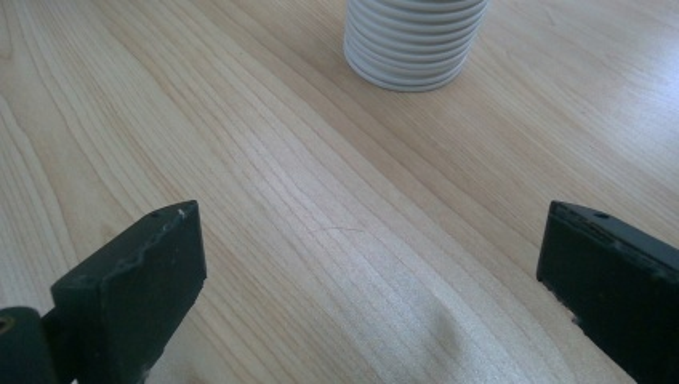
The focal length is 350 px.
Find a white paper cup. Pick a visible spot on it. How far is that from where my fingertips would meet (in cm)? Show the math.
Where the fingertips would meet: at (366, 211), depth: about 11.2 cm
White paper cup: at (409, 36), depth: about 16.3 cm
Ahead = object depth - fingertip depth = 16.3 - 11.2 = 5.1 cm
Right of the fingertips: about 2.4 cm
Down from the fingertips: about -8.0 cm
Total distance = sqrt(ahead^2 + right^2 + down^2) = sqrt(5.1^2 + 2.4^2 + (-8.0)^2) = 9.8 cm
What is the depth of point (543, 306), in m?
0.135
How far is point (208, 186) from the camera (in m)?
0.158
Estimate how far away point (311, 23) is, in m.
0.223
